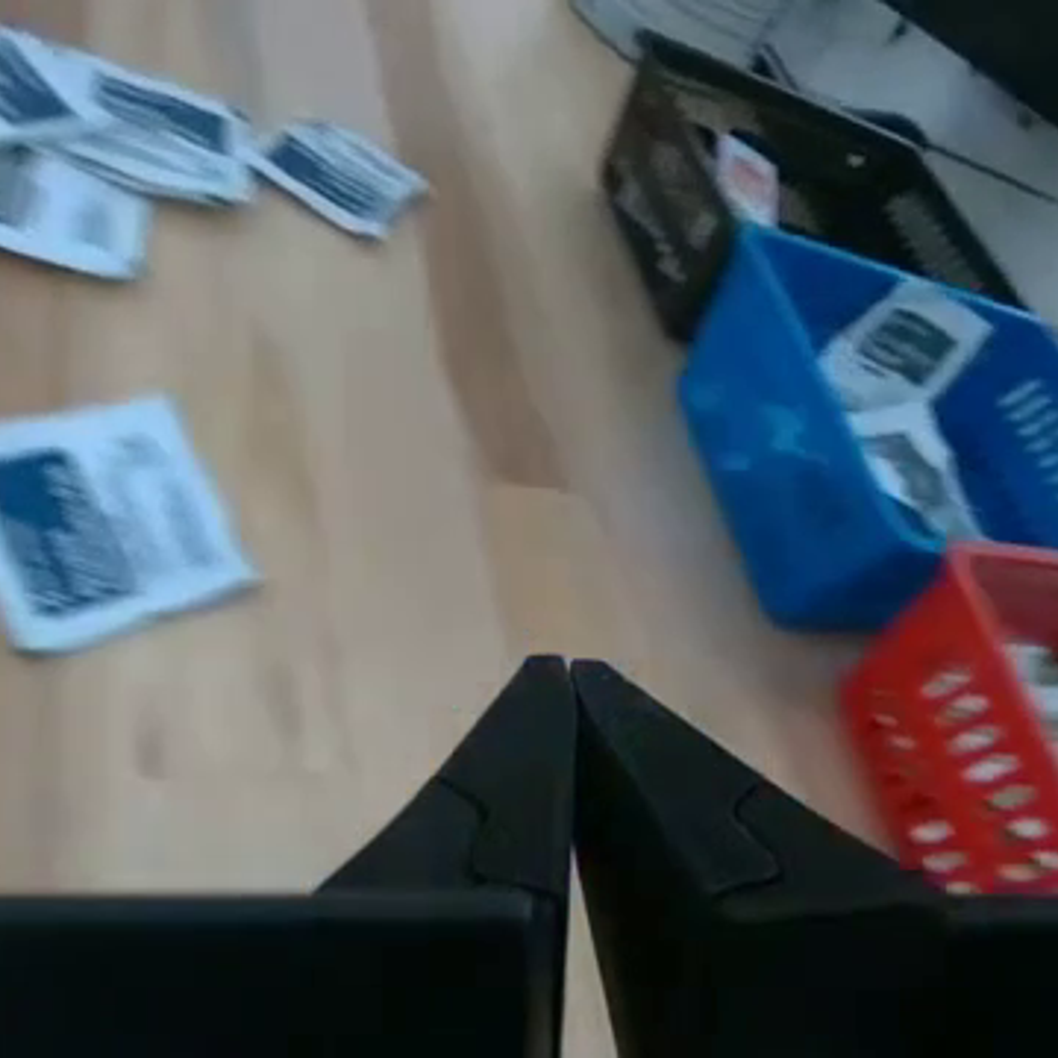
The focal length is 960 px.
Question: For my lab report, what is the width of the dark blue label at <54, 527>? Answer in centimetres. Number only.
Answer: 1.9

